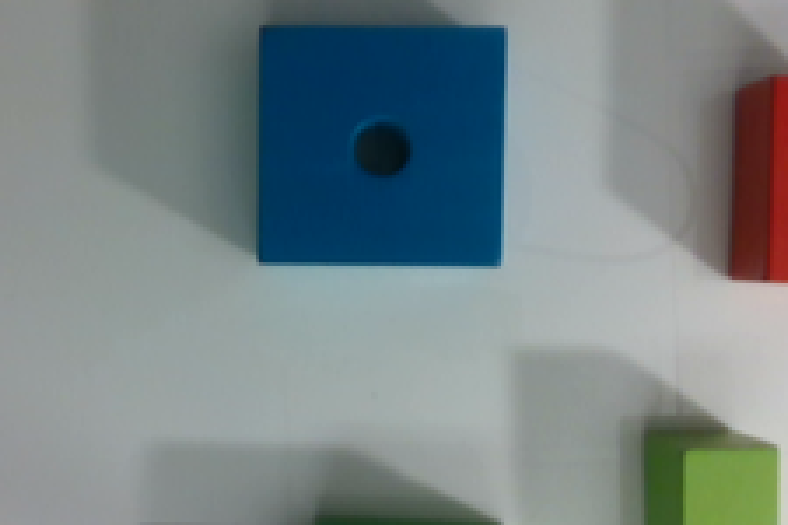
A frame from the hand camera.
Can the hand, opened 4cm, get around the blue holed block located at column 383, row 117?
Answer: no
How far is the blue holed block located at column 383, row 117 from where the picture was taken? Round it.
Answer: The estimated depth of the blue holed block located at column 383, row 117 from the camera is 31cm.
